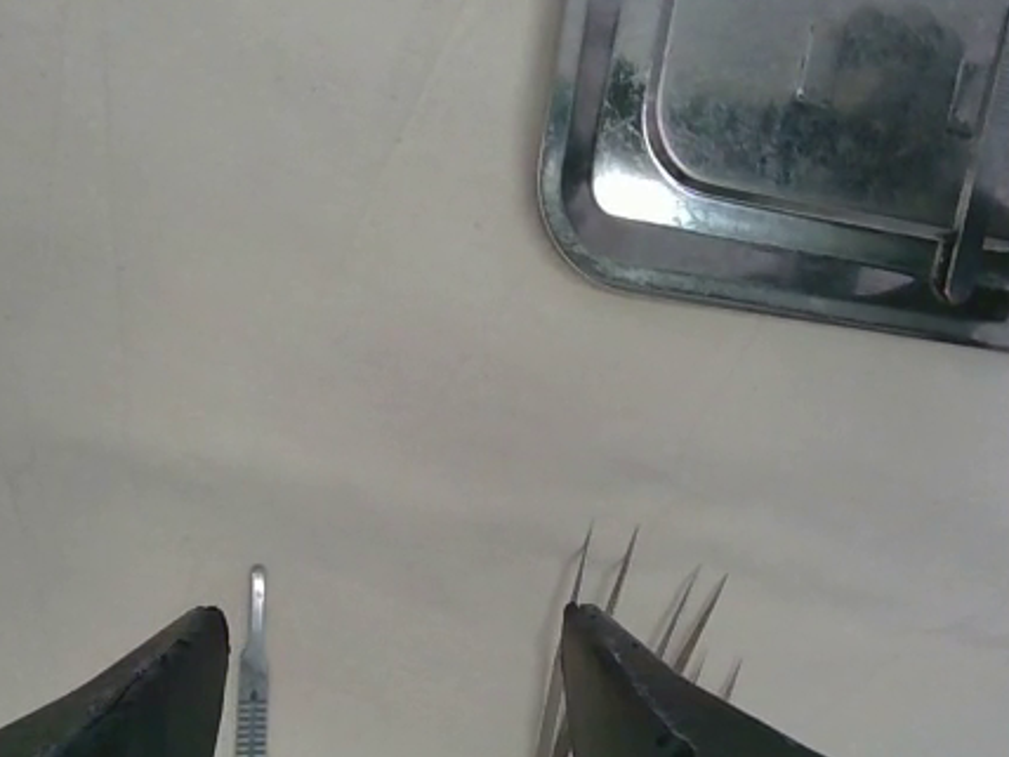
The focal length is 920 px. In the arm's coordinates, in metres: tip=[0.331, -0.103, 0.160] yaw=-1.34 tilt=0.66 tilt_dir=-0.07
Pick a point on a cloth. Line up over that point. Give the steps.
Cloth: pixel (199, 295)
Going straight down, the gripper lands at: (310, 448)
Gap right in the image ≈ -0.031 m
Gap up in the image ≈ 0.046 m
Image right, in the arm's axes = (cos(yaw), sin(yaw)) = (cos(-1.34), sin(-1.34)) = (0.229, -0.973)
Image up, in the arm's axes = (-sin(yaw), cos(yaw)) = (0.973, 0.229)
Move = gap right * image right + gap up * image up = -0.031 * (0.229, -0.973) + 0.046 * (0.973, 0.229) = (0.038, 0.041) m
Target = tip + move = (0.331, -0.103) + (0.038, 0.041) = (0.369, -0.062) m
Distance to move = sqrt(0.038^2 + 0.041^2) = 0.056 m
Lined up already (within 0.02 m)? 0.056 >= 0.02, so no
